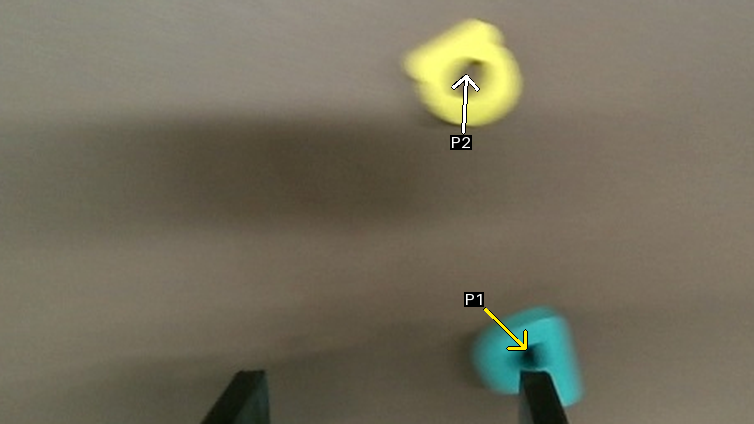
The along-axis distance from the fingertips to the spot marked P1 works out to 3 centimetres.
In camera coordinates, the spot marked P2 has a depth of 18 centimetres.
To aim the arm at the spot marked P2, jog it 2 centimetres to the right and 8 centimetres up.
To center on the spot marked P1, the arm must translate right.
